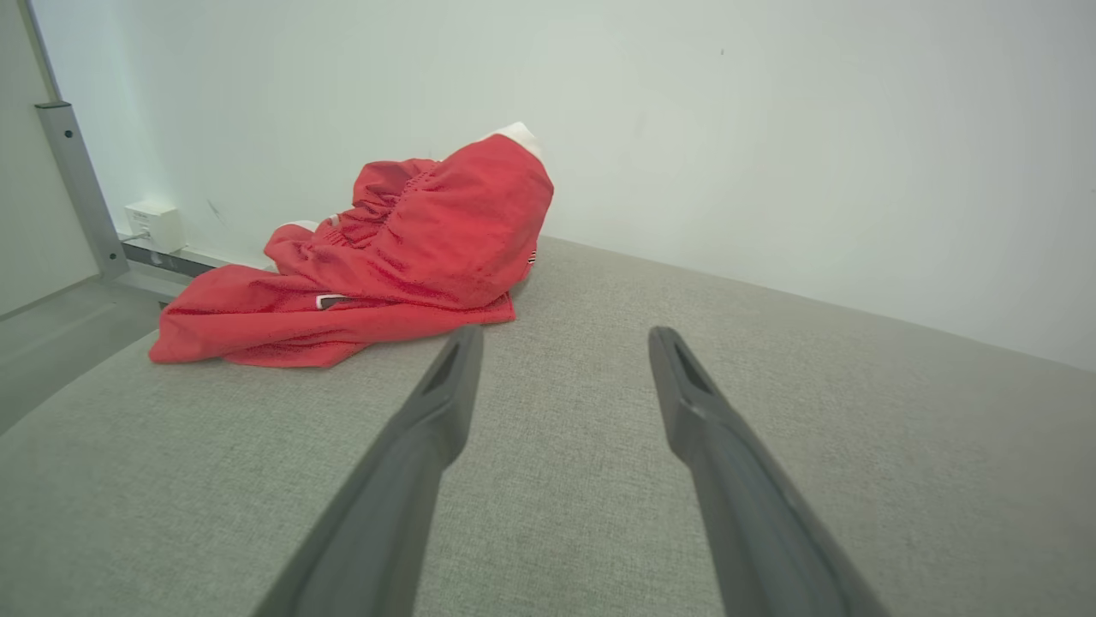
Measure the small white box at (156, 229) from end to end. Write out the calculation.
Actual span ≈ 10.4 cm
Endpoints: (149, 200), (162, 251)
Span in the image = √((162 − 149)² + (251 − 200)²) = 53 px
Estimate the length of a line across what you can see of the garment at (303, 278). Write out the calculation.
Actual span ≈ 26.5 cm
Endpoints: (160, 318), (546, 213)
Span in the image = √((546 − 160)² + (318 − 213)²) = 400 px
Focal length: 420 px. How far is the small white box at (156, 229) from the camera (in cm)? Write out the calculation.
Depth = focal length × actual span / span in the image = 420 × 10.4 / 53 = 82.4 cm
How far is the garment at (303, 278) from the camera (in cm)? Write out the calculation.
Depth = focal length × actual span / span in the image = 420 × 26.5 / 400 = 27.8 cm
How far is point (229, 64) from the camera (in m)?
0.667
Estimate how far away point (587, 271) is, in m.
0.424
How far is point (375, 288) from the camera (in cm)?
27.5
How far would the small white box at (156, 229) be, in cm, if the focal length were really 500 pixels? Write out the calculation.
Depth = focal length × actual span / span in the image = 500 × 10.4 / 53 = 98.1 cm
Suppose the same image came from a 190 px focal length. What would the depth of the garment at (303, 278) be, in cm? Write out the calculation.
Depth = focal length × actual span / span in the image = 190 × 26.5 / 400 = 12.6 cm
